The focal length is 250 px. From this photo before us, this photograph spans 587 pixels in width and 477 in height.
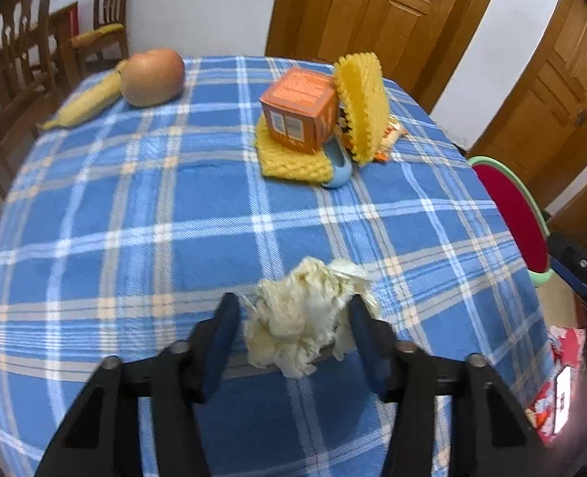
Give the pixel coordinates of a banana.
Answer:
(83, 103)

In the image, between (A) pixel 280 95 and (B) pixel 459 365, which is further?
(A) pixel 280 95

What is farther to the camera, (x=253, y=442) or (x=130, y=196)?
(x=130, y=196)

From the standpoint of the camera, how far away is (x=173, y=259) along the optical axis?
13.9 centimetres

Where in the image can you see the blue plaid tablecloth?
(157, 218)

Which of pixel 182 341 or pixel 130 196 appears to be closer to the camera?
pixel 182 341

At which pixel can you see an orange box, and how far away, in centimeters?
[299, 107], 14.9 centimeters

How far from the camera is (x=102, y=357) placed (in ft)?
0.322

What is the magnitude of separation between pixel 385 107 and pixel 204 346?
0.724ft

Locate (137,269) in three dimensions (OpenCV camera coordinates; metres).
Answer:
(-0.095, 0.019, 0.130)

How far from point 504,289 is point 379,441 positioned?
0.618ft

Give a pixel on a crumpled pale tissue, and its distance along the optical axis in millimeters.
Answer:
(303,315), 108 millimeters

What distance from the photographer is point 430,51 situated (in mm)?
967

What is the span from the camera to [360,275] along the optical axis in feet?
0.397

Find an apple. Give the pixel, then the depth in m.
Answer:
(152, 76), 0.174 m

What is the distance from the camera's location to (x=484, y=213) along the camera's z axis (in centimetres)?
23.0

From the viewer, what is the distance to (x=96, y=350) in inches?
3.88

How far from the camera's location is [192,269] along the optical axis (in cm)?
13.9

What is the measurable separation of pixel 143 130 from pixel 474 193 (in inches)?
14.60

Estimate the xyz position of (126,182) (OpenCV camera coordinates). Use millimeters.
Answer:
(-128, -43, 158)

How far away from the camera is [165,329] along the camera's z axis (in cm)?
11.7

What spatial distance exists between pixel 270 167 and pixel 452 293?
0.552 feet
